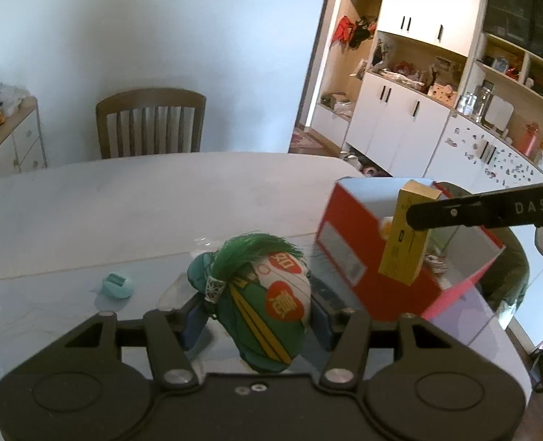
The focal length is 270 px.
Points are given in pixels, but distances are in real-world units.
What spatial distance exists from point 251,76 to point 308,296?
4.129 ft

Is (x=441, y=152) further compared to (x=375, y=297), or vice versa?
(x=441, y=152)

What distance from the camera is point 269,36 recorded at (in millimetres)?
1059

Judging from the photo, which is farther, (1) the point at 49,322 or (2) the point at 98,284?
(2) the point at 98,284

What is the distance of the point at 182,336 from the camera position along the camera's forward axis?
0.095 meters

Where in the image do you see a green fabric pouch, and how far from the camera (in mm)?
(266,310), 132 mm

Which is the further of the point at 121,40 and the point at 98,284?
the point at 121,40

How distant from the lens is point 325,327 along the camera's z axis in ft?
0.362

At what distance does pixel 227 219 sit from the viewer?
429mm

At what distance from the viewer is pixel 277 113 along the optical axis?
4.441 ft

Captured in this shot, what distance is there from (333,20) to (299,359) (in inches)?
127.27

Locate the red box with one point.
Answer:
(350,255)

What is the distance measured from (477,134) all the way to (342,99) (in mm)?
1597

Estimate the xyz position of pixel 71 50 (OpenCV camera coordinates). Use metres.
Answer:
(-0.781, -0.696, 0.704)

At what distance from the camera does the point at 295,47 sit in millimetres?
1143

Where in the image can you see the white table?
[119,204]

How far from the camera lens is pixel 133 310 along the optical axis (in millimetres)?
267

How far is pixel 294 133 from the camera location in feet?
9.941

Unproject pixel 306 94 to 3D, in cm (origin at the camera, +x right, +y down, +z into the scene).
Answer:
(42.3, -149.4, 299.4)

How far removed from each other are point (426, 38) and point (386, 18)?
505 mm
